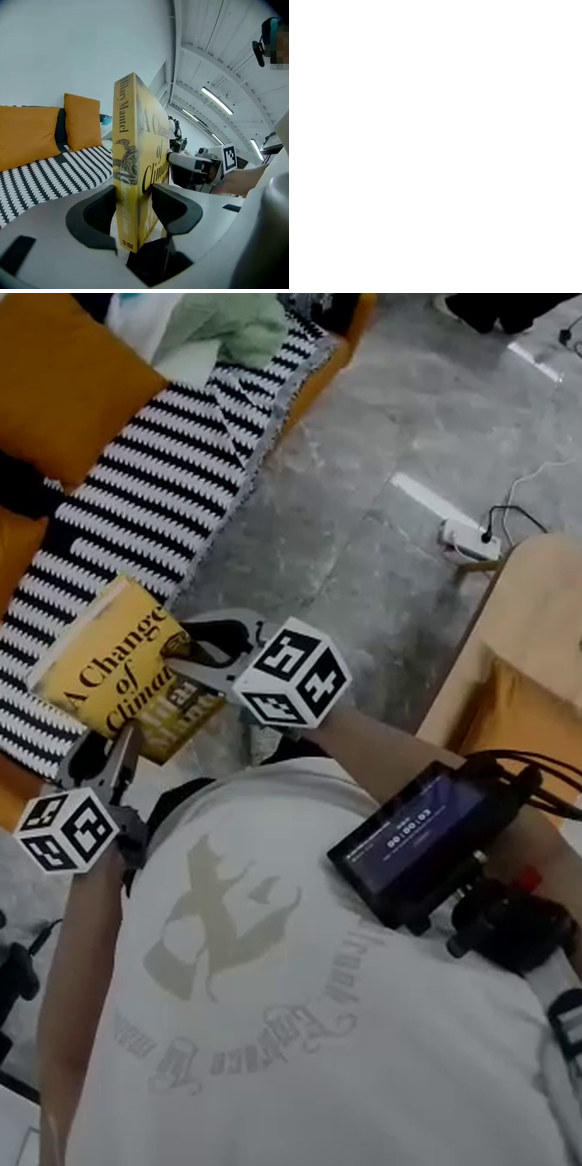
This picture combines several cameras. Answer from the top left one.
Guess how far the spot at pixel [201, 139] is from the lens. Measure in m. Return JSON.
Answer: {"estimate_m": 4.653}
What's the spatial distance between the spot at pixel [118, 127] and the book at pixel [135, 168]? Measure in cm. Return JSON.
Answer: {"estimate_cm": 5.1}
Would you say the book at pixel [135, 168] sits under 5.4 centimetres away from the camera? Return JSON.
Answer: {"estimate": false}
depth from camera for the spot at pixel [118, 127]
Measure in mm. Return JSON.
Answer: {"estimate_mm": 96}
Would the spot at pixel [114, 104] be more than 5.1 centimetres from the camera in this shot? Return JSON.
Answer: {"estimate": true}
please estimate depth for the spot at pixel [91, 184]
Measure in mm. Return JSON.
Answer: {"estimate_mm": 509}
